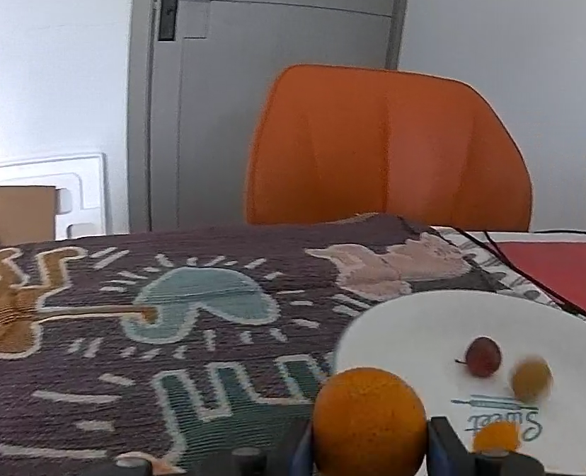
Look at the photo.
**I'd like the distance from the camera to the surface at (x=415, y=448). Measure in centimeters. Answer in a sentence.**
The camera sees the surface at (x=415, y=448) at a depth of 12.5 cm.

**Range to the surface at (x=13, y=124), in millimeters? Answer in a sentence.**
The surface at (x=13, y=124) sits 1453 mm from the camera.

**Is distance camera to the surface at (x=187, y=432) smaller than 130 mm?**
No

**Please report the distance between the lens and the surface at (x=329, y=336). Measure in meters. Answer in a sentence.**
The range from the camera to the surface at (x=329, y=336) is 0.354 m.

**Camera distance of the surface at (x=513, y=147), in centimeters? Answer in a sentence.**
The surface at (x=513, y=147) has a depth from the camera of 80.7 cm.

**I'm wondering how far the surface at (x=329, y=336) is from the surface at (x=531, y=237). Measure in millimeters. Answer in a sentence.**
Measured in 3D, the distance from the surface at (x=531, y=237) to the surface at (x=329, y=336) is 365 mm.

